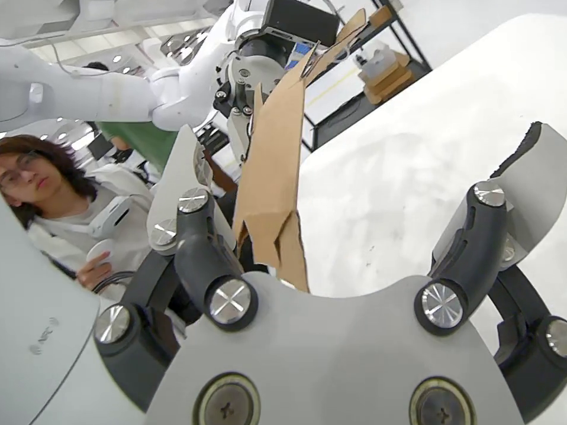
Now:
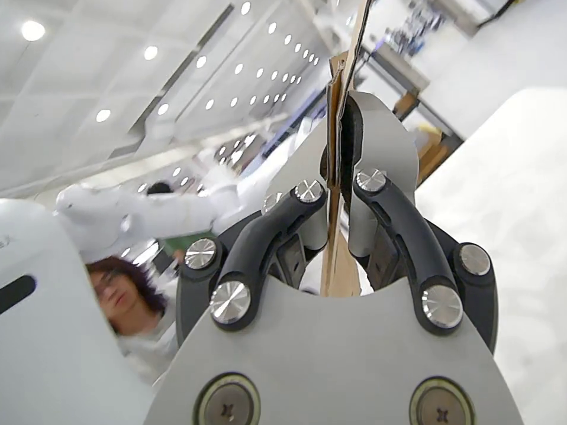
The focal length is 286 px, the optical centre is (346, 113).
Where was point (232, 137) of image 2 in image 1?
[183, 30]
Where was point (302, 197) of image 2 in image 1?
moved
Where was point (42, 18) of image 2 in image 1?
out of view
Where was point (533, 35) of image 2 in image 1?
out of view
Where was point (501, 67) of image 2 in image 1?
[481, 3]
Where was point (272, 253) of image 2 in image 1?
on the gripper
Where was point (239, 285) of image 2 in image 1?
on the gripper
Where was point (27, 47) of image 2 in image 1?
out of view
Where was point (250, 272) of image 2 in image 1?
on the gripper
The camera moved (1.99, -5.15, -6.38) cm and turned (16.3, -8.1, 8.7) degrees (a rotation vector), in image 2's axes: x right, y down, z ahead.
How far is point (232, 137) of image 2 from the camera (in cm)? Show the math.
In image 1: (183, 30)
Lens distortion: small
Corrected for the turn = (183, 30) rotated by (-16.3, 8.1, -8.7) degrees = (233, 136)
Disparity in x = 233 - 232 = 1 px, too small to triangulate
Depth by eye ≈ 580.5 cm
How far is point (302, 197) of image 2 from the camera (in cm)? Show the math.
In image 1: it moved, so can't triangulate
Depth by eye ≈ 8.4 cm
